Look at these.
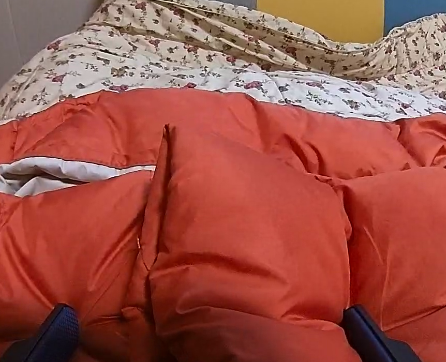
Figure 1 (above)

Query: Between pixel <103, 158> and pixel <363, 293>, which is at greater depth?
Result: Pixel <103, 158>
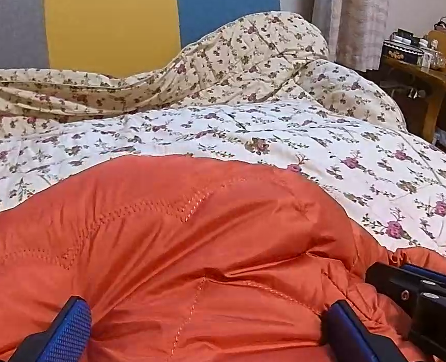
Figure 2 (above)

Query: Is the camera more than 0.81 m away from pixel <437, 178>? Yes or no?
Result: No
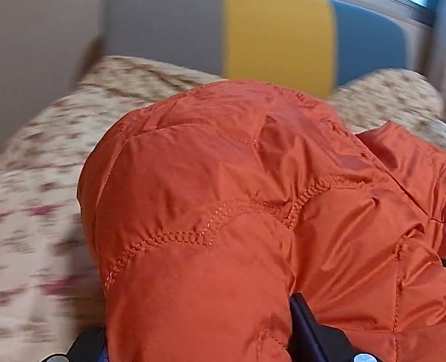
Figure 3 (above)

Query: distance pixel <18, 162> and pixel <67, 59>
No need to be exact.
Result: 0.79 m
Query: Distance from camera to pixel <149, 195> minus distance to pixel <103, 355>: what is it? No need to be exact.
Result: 0.04 m
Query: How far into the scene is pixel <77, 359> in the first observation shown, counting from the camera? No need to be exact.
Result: 0.08 m
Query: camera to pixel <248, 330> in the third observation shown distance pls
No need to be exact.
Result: 0.08 m
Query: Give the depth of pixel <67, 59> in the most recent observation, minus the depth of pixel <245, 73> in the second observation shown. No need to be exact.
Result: 0.16 m
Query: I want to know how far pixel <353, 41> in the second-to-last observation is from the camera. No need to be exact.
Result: 1.18 m
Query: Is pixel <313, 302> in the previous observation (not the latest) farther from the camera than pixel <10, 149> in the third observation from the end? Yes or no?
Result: No
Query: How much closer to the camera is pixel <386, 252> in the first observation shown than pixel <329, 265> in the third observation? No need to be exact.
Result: 0.03 m
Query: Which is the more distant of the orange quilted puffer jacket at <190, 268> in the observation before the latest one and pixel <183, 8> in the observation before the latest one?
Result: Pixel <183, 8> in the observation before the latest one
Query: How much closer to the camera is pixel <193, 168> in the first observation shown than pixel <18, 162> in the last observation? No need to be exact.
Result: 0.38 m
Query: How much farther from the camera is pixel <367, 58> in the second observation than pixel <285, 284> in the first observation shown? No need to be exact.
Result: 1.13 m
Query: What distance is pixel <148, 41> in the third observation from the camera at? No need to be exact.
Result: 0.84 m
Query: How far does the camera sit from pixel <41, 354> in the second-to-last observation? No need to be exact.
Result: 0.07 m
